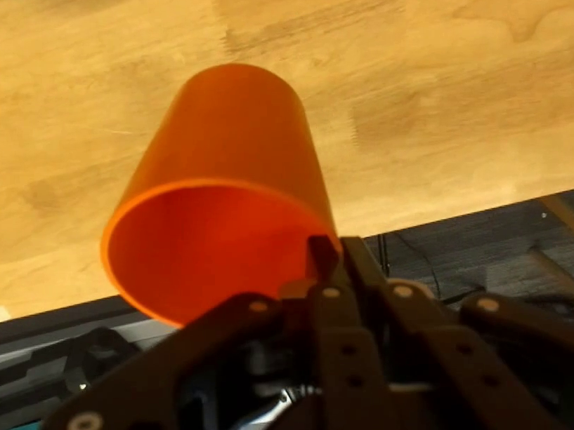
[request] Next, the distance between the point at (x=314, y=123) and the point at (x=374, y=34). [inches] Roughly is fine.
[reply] 3 inches
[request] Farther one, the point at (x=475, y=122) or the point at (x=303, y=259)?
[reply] the point at (x=475, y=122)
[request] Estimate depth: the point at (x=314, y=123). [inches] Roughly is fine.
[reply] 17 inches
